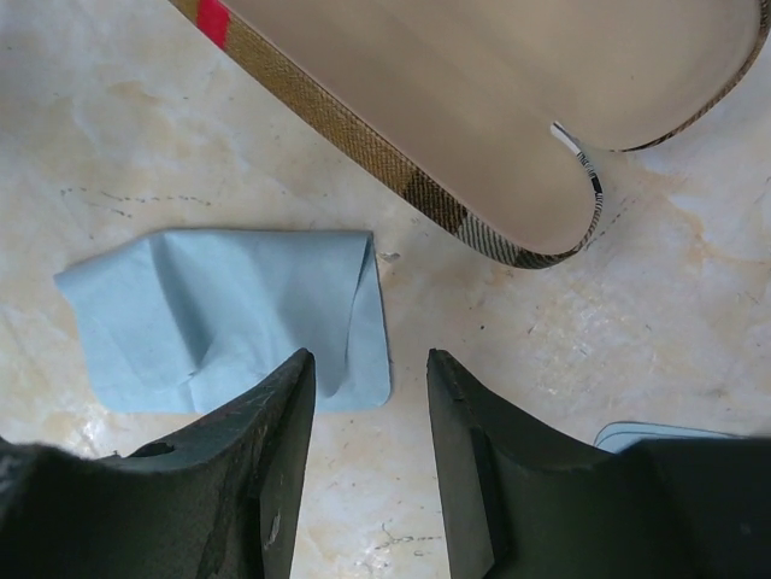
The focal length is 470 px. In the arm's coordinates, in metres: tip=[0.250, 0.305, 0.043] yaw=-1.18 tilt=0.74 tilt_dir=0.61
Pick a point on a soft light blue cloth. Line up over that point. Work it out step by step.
Soft light blue cloth: pixel (229, 315)
Where the gripper would land: (390, 334)
Error right in the image ≈ -0.065 m
Error up in the image ≈ 0.004 m
Image right, in the arm's axes = (cos(yaw), sin(yaw)) = (cos(-1.18), sin(-1.18)) = (0.381, -0.925)
Image up, in the arm's axes = (-sin(yaw), cos(yaw)) = (0.925, 0.381)
Move = error right × image right + error up × image up = -0.065 × (0.381, -0.925) + 0.004 × (0.925, 0.381) = (-0.021, 0.062) m
New position = tip + move = (0.250, 0.305) + (-0.021, 0.062) = (0.229, 0.367) m
Length of the move = √((-0.021)² + 0.062²) = 0.065 m
Lined up before the move (within 0.02 m)? 0.065 ≥ 0.02, so no
